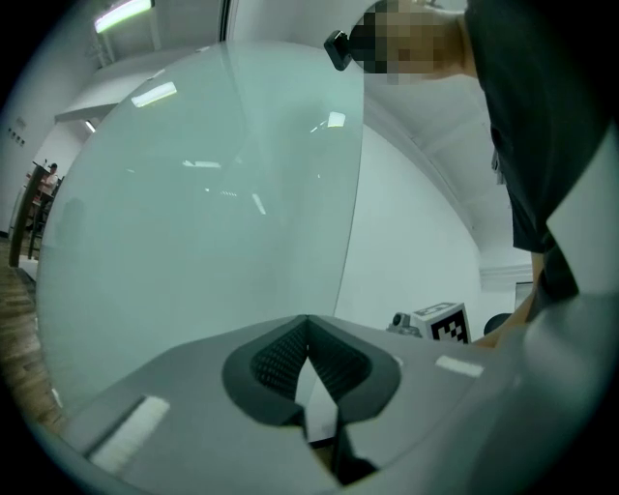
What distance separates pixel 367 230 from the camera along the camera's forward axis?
61.4 cm

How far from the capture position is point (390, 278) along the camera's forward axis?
23.72 inches

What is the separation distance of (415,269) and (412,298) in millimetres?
155

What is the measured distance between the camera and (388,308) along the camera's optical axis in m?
0.567

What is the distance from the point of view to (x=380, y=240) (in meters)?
0.628

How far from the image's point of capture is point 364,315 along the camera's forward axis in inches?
20.78

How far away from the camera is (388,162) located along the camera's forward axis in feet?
2.644

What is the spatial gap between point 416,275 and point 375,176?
1.910 ft

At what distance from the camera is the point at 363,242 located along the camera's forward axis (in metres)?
0.596

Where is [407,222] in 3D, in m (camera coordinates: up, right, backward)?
(0.131, 0.561, -0.728)

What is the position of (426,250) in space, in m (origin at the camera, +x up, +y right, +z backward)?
(-0.030, 0.714, -0.747)

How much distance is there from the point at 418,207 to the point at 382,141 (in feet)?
1.786

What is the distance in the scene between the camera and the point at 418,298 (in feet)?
2.135

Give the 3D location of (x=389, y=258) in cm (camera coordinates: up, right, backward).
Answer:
(-5.9, 37.5, -62.4)

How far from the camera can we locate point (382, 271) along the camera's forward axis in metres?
0.598

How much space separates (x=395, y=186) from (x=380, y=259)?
490 millimetres
